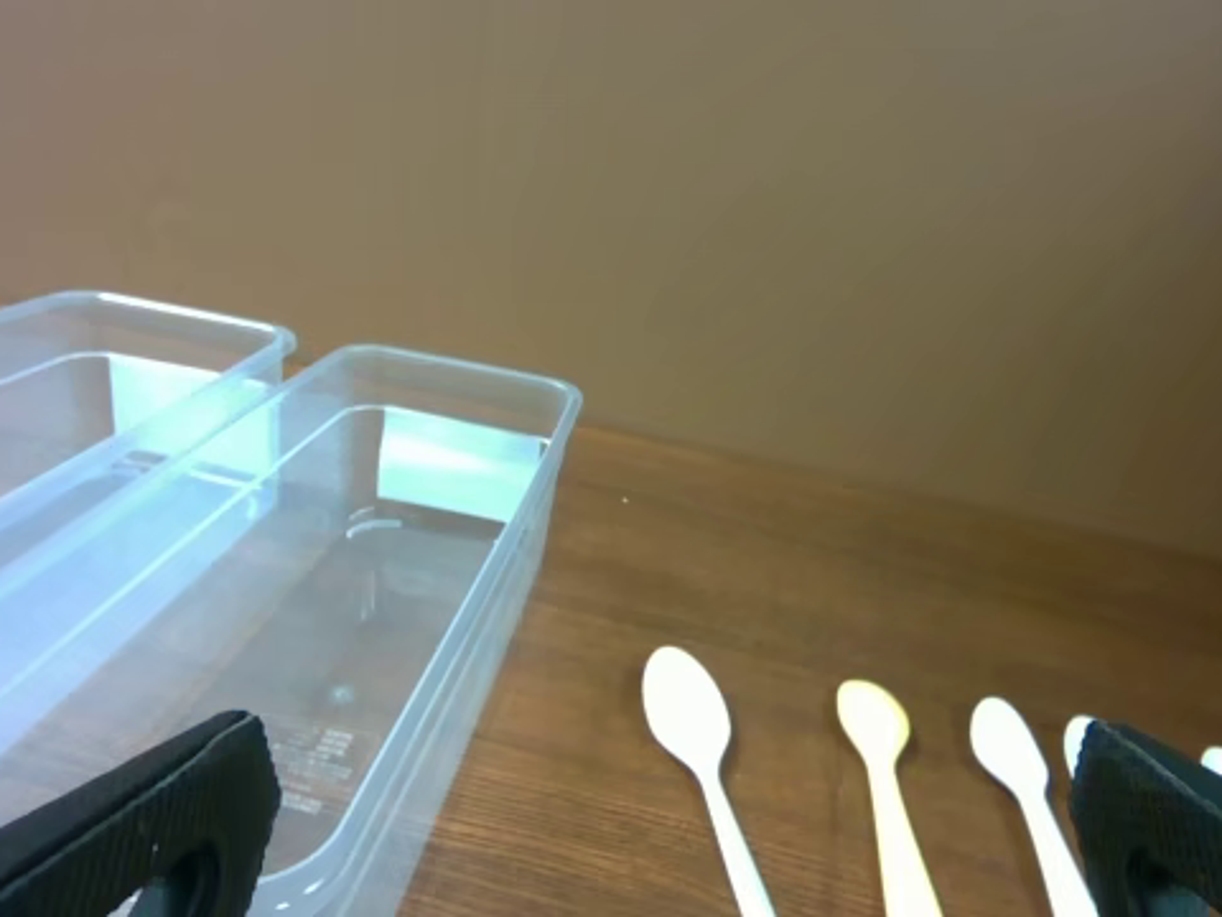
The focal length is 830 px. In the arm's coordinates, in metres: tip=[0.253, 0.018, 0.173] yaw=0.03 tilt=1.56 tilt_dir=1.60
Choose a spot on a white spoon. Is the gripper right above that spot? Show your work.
White spoon: at (999, 734)
Going straight down, the gripper lands: below the picture
Gap right in the picture ≈ 0.184 m
Gap up in the picture ≈ 0.221 m
Picture right, in the arm's axes = (cos(yaw), sin(yaw)) = (cos(0.03), sin(0.03)) = (1.000, 0.030)
Picture up, in the arm's axes = (-sin(yaw), cos(yaw)) = (-0.030, 1.000)
Move = gap right · picture right + gap up · picture up = 0.184 · (1.000, 0.030) + 0.221 · (-0.030, 1.000) = (0.177, 0.227) m
New position = tip + move = (0.253, 0.018) + (0.177, 0.227) = (0.430, 0.245) m
Length of the move = √(0.177² + 0.227²) = 0.288 m
Lined up (within 0.02 m)? 0.288 ≥ 0.02, so no
